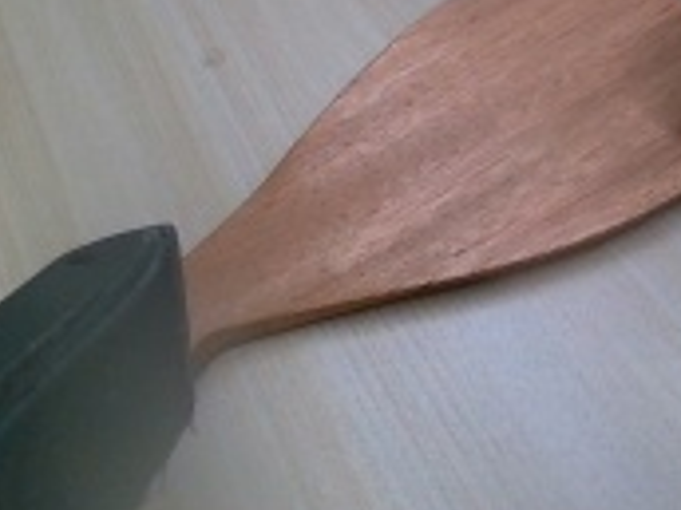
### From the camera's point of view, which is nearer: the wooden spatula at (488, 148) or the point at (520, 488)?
point at (520, 488)

